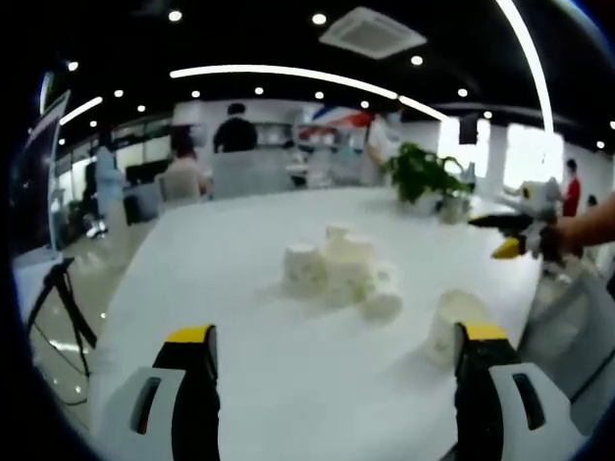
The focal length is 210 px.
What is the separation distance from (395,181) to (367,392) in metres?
0.846

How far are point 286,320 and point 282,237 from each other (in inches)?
12.29

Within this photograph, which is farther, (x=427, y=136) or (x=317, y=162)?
(x=427, y=136)

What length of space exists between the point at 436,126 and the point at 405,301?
6338 millimetres

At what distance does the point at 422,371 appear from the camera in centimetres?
18.4

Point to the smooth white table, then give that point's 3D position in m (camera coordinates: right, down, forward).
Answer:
[240,290], at (-0.122, 0.107, 0.354)

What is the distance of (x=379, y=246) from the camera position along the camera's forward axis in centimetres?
52.3

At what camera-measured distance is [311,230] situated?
0.630 m

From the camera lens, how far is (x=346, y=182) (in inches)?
112.00

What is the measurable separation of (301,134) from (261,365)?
542.7 cm

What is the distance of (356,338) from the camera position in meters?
0.251

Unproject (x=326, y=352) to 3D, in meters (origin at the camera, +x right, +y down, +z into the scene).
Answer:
(0.021, 0.154, 0.232)

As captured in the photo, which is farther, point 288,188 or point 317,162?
point 317,162

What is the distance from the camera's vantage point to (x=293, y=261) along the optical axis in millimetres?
323

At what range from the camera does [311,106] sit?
15.841 feet

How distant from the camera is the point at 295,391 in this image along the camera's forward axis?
0.178m

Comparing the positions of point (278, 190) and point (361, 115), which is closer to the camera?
point (278, 190)

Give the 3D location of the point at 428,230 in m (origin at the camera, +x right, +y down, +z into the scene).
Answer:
(0.410, -0.001, 0.631)

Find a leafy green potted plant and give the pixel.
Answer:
(427,178)
